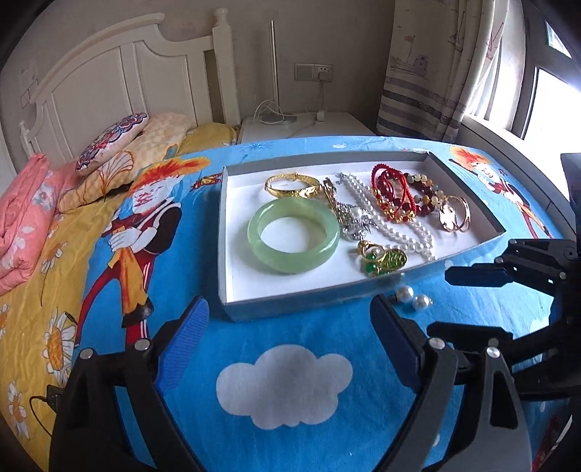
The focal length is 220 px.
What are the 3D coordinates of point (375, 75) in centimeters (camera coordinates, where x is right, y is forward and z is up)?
(42.1, 82.3, 80.4)

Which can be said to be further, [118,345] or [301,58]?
[301,58]

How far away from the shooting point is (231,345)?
0.462ft

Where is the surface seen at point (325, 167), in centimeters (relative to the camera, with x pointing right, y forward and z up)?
(4.4, 26.5, 8.9)

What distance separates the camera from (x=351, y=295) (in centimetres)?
15.0

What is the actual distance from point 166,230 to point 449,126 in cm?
76.1

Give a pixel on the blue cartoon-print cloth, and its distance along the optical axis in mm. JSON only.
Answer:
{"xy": [291, 349], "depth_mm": 139}

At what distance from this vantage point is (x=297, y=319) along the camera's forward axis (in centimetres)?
15.3

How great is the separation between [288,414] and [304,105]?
1.104 m

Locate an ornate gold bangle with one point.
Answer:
[292, 185]

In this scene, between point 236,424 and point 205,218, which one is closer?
point 236,424

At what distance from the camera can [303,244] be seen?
0.648ft

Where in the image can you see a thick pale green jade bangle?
[293, 236]

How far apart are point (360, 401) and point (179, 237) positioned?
0.706 ft

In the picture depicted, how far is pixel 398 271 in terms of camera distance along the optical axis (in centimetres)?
14.2

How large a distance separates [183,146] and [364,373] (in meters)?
0.884

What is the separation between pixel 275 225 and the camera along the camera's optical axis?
21.3 cm

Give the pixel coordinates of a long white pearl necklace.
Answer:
[385, 218]

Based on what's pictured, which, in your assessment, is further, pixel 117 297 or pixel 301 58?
pixel 301 58

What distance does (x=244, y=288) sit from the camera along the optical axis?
0.169m

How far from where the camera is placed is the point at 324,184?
0.232 m
